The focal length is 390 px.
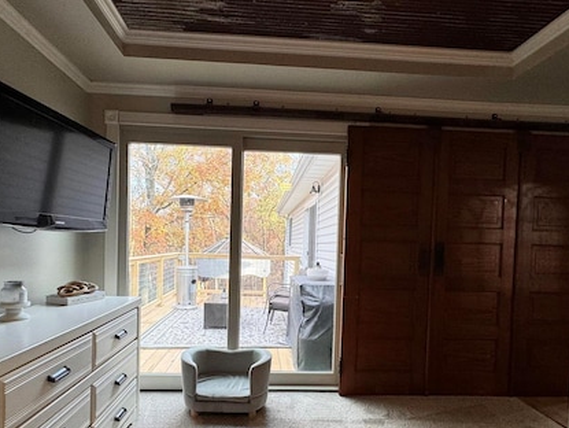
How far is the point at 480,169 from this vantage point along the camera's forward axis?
3229mm

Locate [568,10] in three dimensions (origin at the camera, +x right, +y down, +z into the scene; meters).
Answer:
(1.55, -1.10, 2.26)

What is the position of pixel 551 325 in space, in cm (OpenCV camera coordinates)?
(224, 95, 320)

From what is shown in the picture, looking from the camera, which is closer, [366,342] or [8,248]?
[8,248]

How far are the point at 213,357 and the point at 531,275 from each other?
269 cm

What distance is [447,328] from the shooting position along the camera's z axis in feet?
10.2

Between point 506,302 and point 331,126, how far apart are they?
2.05m

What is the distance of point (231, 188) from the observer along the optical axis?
10.5ft

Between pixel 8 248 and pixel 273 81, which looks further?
pixel 273 81

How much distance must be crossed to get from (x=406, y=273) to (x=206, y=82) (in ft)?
7.08

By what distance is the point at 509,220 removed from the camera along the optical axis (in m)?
3.21

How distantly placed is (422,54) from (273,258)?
6.21ft

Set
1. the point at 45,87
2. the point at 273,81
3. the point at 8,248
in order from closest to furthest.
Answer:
the point at 8,248 < the point at 45,87 < the point at 273,81

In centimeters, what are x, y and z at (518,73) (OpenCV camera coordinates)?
(159, -94, 277)

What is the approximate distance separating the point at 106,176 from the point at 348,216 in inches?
71.3

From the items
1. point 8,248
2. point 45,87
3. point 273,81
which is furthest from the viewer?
point 273,81

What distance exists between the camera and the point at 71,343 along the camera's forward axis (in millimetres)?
1641

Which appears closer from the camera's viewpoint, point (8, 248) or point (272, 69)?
point (8, 248)

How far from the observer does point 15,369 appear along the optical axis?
4.07 ft

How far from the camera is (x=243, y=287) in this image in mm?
3251

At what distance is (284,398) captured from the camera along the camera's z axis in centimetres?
292

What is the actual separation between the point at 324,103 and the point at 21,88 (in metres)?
2.05

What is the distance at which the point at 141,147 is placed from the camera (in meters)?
3.21
